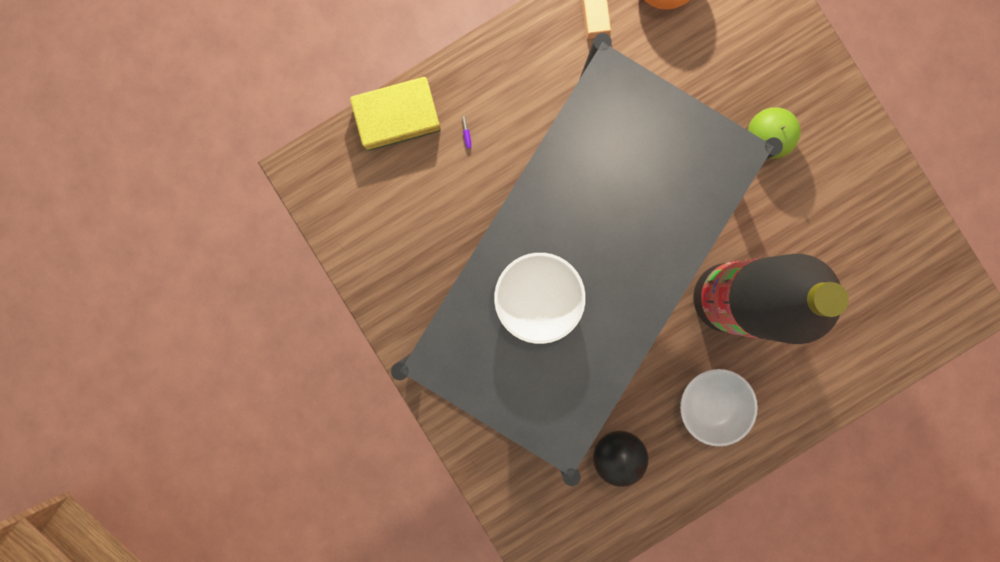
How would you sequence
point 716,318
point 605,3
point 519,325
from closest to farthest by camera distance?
point 519,325 < point 716,318 < point 605,3

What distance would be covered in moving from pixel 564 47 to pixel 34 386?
1.46 meters

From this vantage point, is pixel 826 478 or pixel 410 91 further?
pixel 826 478

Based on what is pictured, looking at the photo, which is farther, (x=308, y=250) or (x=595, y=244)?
(x=308, y=250)

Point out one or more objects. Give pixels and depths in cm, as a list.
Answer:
- sponge (395, 114): 97.1 cm
- plug (466, 134): 99.5 cm

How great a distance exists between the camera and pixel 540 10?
1.01m

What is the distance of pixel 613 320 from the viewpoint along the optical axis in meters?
0.82

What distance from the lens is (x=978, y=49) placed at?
1.78m

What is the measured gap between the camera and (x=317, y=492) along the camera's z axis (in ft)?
5.80

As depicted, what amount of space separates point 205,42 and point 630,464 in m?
1.40

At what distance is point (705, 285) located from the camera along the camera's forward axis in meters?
0.95

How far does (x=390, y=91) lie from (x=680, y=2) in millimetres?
368

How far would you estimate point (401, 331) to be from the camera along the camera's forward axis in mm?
999

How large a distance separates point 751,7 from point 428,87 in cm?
42.1

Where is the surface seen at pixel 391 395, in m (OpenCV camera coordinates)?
(-0.241, 0.255, 1.772)

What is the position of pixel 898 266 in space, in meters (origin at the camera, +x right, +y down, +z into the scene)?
(0.501, -0.018, 1.001)

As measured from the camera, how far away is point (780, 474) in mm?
1769

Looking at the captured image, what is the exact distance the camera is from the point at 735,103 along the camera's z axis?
39.52 inches
